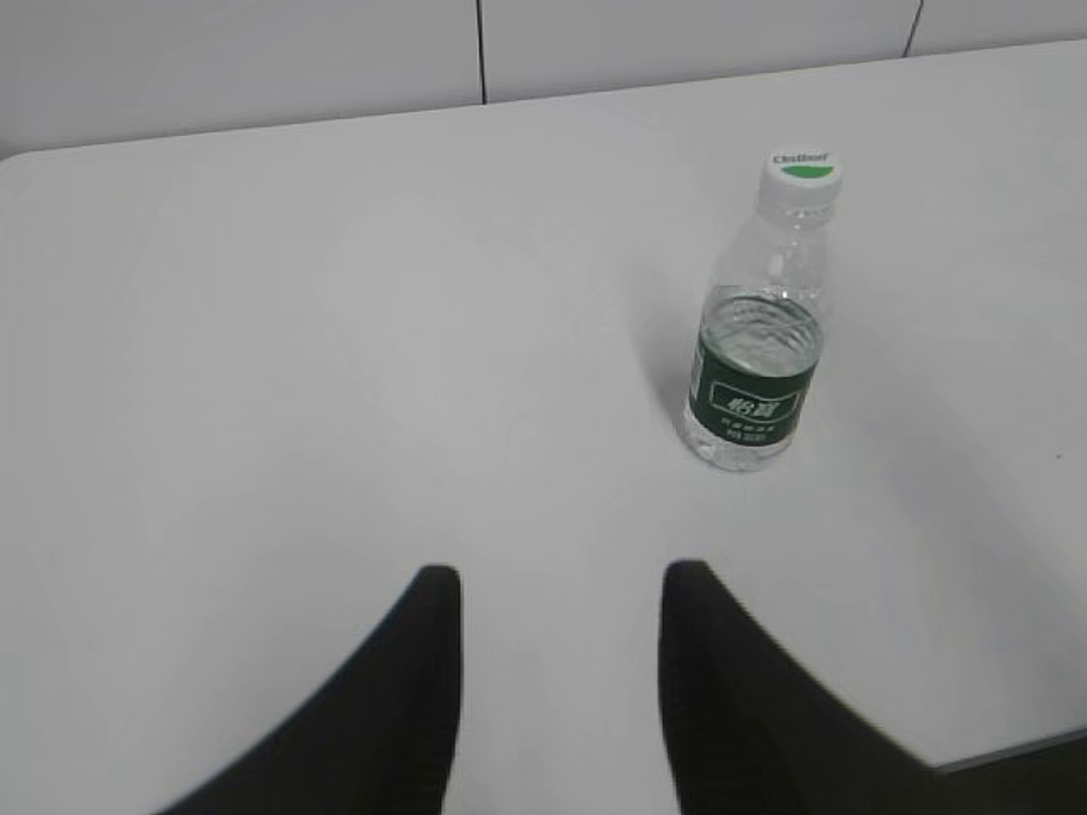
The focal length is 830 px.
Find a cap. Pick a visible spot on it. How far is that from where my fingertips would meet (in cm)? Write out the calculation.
Where the fingertips would meet: at (563, 609), depth ≈ 12.0 cm
Cap: at (802, 174), depth ≈ 32.7 cm
Ahead = object depth - fingertip depth = 32.7 - 12.0 = 20.7 cm
Right of the fingertips ≈ 9.7 cm
Down from the fingertips ≈ -11.5 cm
Straight-line distance = √(ahead² + right² + down²) = √(20.7² + 9.7² + (-11.5)²) = 25.6 cm
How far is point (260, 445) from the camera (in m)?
0.435
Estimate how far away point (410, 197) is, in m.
0.589
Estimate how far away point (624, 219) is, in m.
0.572
